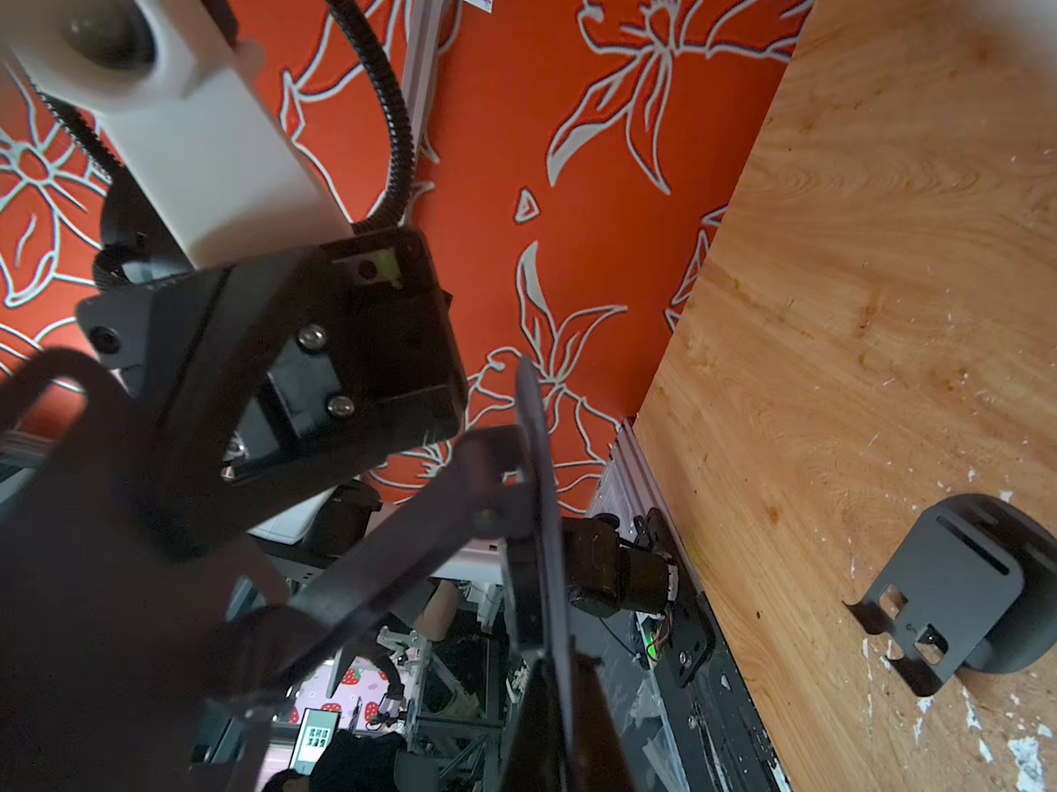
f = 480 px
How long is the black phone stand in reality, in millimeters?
Roughly 112 millimetres.
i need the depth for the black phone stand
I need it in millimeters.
Roughly 249 millimetres.
